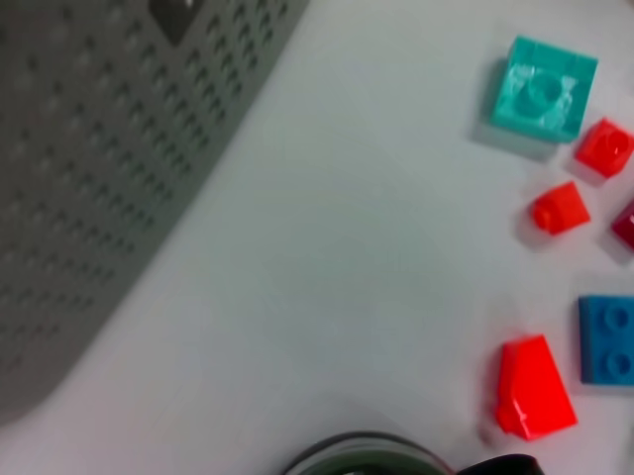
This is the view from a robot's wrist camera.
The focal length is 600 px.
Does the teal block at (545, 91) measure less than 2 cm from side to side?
no

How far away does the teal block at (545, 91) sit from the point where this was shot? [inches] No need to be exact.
about 9 in

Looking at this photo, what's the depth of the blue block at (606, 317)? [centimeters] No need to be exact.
about 21 cm

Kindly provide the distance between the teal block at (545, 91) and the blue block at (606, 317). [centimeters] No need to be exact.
about 9 cm

